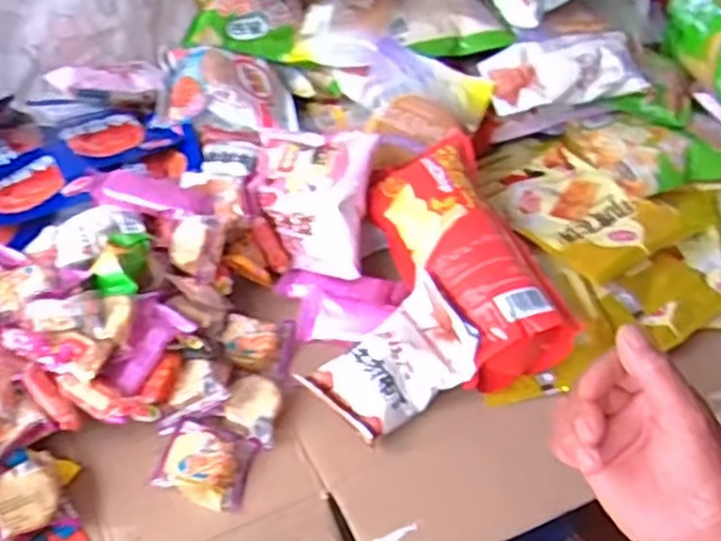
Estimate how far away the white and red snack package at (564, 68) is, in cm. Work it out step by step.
Edges: (482, 78), (633, 55)
True size ≈ 12.9 cm
Size in pixels = √((633 − 482)² + (78 − 55)²) = 153 px
Focal length ≈ 750 px
Depth = focal length × true size / size in pixels = 750 × 12.9 / 153 = 63.2 cm
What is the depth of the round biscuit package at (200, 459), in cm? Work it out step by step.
Edges: (164, 451), (245, 488)
True size ≈ 5.8 cm
Size in pixels = √((245 − 164)² + (488 − 451)²) = 89 px
Depth = focal length × true size / size in pixels = 750 × 5.8 / 89 = 48.9 cm
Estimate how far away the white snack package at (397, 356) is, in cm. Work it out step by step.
Edges: (338, 414), (459, 314)
True size ≈ 10.5 cm
Size in pixels = √((459 − 338)² + (414 − 314)²) = 157 px
Depth = focal length × true size / size in pixels = 750 × 10.5 / 157 = 50.2 cm
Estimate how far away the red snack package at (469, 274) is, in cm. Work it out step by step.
Edges: (412, 157), (539, 373)
True size ≈ 18.4 cm
Size in pixels = √((539 − 412)² + (373 − 157)²) = 251 px
Depth = focal length × true size / size in pixels = 750 × 18.4 / 251 = 55.0 cm
